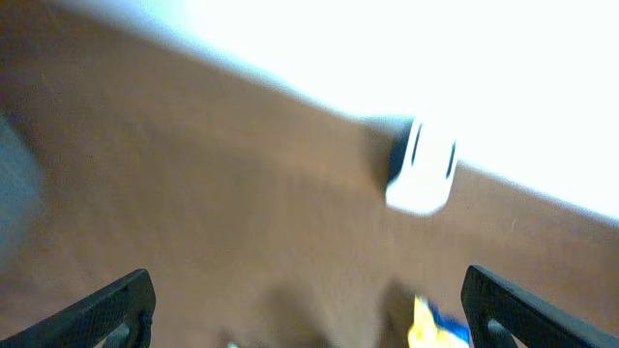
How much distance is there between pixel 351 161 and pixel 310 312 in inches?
9.32

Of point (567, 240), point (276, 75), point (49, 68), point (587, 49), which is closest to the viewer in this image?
point (587, 49)

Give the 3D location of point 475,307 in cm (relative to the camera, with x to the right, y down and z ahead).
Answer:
(4.7, 3.8, 8.9)

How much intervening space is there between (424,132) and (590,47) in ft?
0.70

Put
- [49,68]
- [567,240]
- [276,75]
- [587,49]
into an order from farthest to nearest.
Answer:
[567,240] → [276,75] → [49,68] → [587,49]

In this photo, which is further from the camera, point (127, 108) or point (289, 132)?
point (289, 132)

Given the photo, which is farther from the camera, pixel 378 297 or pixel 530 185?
pixel 530 185

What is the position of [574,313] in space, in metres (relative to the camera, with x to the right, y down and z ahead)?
(0.470, 0.248, 0.553)

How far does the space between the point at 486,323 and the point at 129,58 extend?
52.3 centimetres

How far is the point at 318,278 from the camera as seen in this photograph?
16.78 inches

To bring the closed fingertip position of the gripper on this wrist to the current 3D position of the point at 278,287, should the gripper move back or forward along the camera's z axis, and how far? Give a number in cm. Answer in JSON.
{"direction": "forward", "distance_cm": 31.0}

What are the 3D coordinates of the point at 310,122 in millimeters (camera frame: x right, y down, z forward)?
(1, -86, 516)

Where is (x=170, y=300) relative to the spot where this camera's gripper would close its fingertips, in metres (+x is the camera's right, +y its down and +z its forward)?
(-0.160, 0.111, 0.264)

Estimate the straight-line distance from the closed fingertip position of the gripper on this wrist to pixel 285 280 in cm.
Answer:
33.5

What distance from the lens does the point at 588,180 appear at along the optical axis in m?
0.60

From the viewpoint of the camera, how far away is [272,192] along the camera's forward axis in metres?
0.45

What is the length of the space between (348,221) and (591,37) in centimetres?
37.3

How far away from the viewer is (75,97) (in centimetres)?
40.6

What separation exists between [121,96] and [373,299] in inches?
17.69

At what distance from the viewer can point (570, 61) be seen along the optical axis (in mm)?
395

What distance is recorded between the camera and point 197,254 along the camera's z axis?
387 mm

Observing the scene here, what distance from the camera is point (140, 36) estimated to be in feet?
1.54

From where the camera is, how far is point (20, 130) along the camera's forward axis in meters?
0.37

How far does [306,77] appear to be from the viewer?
1.723 feet

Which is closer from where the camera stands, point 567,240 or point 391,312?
point 391,312

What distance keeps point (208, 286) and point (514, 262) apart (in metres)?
0.51

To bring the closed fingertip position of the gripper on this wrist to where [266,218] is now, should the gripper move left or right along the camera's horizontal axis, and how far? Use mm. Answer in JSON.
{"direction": "left", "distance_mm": 59}
